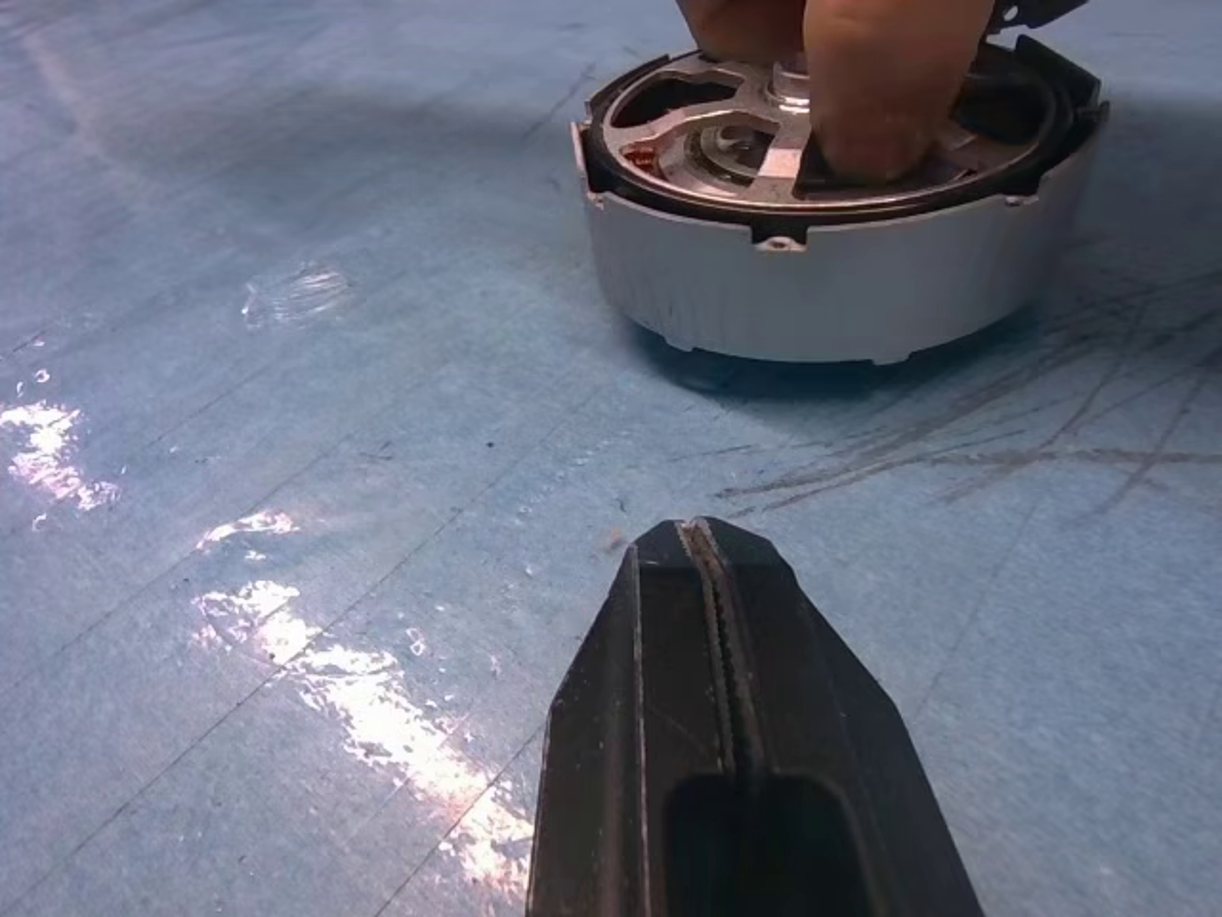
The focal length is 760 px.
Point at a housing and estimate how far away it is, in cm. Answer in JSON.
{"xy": [842, 270], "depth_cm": 13.2}
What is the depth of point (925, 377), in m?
0.16
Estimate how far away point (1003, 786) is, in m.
0.10
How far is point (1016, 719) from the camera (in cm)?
10.8
